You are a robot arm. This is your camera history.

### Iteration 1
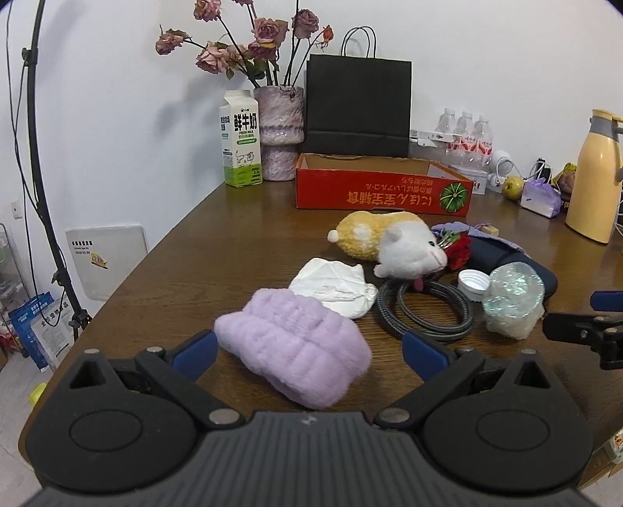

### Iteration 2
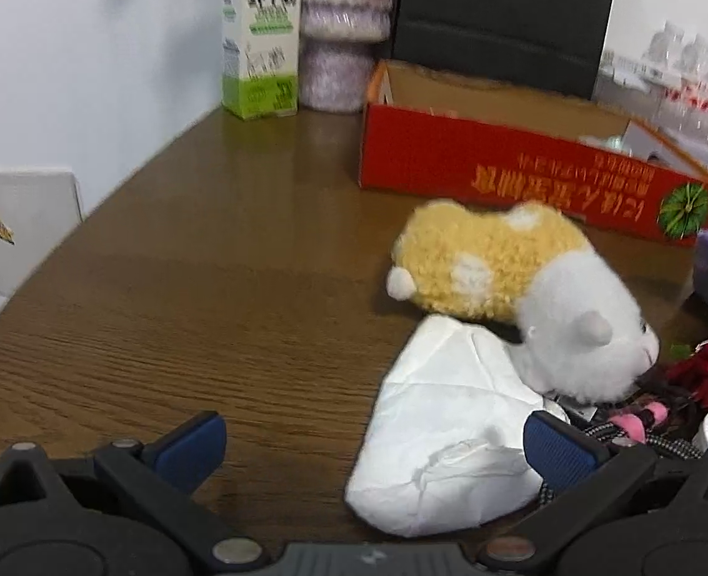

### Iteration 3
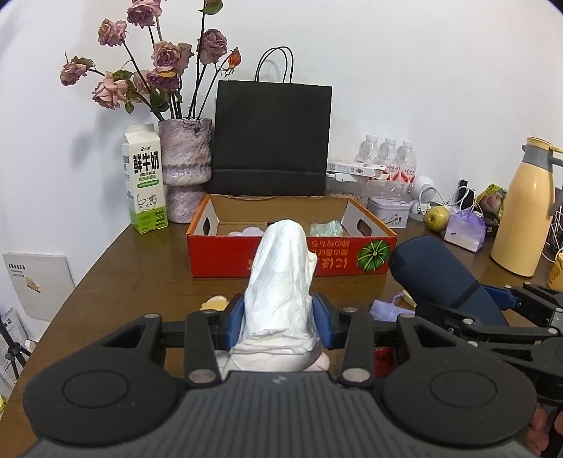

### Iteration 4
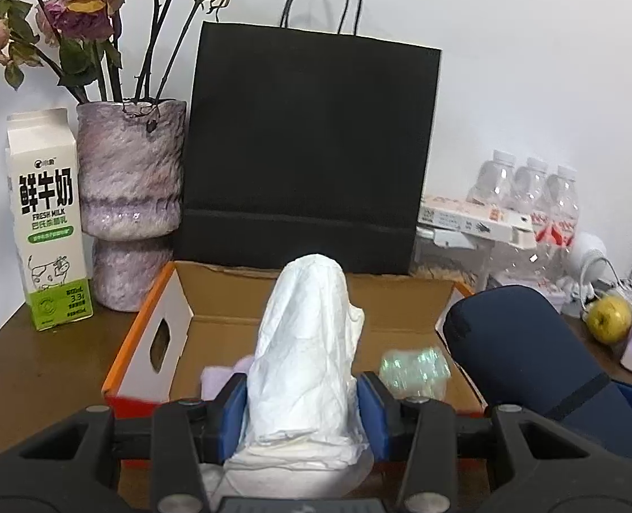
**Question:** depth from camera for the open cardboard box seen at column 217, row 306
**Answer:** 17.9 in

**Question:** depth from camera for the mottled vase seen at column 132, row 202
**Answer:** 15.8 in

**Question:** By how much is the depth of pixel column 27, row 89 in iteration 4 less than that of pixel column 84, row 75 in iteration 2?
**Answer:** 7.5 in

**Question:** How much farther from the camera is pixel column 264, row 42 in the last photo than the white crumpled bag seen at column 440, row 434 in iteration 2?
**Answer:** 8.8 in

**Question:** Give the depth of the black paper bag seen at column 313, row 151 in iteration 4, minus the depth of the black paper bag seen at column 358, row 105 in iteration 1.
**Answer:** -7.6 in

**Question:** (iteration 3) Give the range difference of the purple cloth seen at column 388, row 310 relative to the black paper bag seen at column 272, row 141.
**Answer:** -9.2 in

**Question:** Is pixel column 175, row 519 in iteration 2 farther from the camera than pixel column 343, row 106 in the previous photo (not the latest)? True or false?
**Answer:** False

